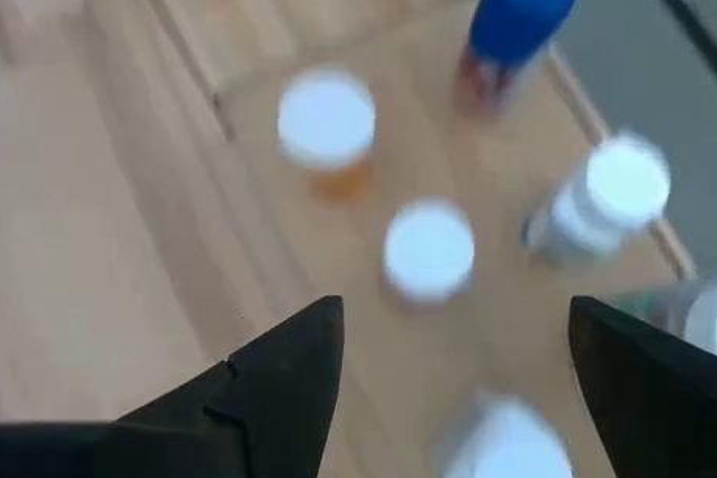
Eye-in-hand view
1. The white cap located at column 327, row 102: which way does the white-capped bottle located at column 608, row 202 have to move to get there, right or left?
left
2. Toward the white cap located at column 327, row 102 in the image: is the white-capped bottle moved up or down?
up
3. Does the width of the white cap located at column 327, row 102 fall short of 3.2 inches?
yes
